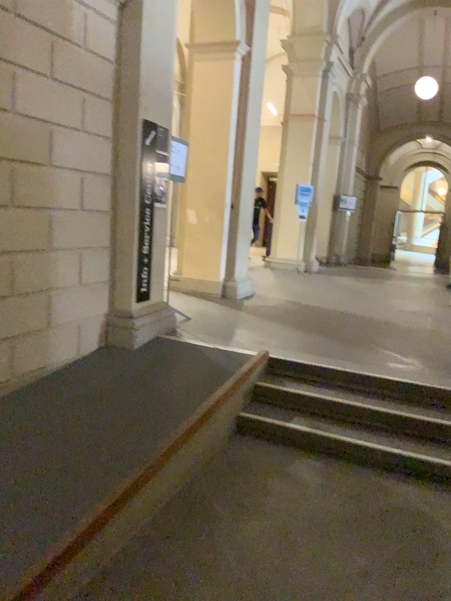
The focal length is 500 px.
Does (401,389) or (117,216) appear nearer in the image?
(401,389)

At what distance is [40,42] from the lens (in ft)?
10.3

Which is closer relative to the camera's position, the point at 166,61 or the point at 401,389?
the point at 401,389

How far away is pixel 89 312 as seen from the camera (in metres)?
3.97

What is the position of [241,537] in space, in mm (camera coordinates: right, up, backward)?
(75, -1157, -2424)

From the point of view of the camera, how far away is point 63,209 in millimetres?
3525

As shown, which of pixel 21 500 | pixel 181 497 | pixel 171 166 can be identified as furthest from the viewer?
pixel 171 166

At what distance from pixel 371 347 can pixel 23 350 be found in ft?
9.62

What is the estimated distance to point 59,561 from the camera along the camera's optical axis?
1861 mm

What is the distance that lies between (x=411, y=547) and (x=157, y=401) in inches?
65.4

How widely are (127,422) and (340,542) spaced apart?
4.40ft

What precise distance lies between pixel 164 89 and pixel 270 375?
252 cm

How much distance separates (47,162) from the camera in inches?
130

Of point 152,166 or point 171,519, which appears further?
point 152,166

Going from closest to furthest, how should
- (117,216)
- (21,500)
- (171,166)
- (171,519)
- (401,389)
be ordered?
(21,500) < (171,519) < (401,389) < (117,216) < (171,166)

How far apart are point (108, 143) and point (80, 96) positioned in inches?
18.1

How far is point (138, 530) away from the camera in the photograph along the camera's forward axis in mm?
2395

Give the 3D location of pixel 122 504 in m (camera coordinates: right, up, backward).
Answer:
(-0.47, -0.93, -2.26)

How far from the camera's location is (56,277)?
356 centimetres

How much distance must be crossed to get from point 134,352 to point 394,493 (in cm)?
220

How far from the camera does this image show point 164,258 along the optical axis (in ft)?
15.3

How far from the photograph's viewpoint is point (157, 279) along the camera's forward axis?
4.60 meters

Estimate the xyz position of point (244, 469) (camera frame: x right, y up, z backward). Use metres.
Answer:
(0.11, -1.05, -3.06)
